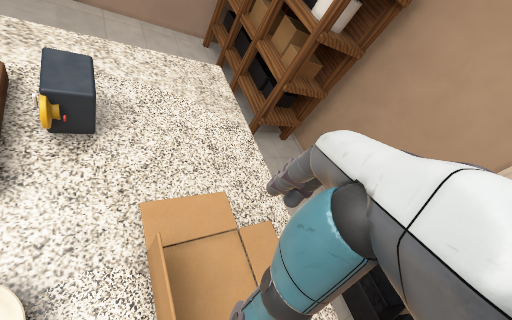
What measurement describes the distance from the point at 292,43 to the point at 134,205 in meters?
2.15

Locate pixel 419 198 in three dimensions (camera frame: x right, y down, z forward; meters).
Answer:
(0.050, 0.012, 0.071)

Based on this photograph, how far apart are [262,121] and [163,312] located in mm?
1964

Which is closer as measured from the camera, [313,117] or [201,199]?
[201,199]

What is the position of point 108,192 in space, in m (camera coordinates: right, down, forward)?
(-0.326, 0.072, 0.510)

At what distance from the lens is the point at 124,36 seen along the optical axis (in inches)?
97.02

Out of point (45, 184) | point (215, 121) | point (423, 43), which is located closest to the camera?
point (45, 184)

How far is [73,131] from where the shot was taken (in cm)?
53.7

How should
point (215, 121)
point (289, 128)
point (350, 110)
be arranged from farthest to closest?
point (289, 128) > point (350, 110) > point (215, 121)

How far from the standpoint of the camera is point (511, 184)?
63 millimetres

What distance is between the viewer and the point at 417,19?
1845mm

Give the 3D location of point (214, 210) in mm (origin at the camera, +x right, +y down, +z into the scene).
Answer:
(-107, 131, 597)

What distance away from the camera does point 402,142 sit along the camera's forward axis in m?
1.96

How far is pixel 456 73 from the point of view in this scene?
1.67 meters

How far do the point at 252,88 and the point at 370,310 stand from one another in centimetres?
219.7

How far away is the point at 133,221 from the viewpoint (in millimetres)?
500

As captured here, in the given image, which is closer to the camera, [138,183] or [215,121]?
[138,183]

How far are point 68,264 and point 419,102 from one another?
2.28 m

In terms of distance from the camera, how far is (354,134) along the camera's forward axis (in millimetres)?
131

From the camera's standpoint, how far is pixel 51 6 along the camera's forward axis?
220.0 cm

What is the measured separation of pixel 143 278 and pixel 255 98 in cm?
211.4

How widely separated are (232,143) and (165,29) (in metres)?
2.88
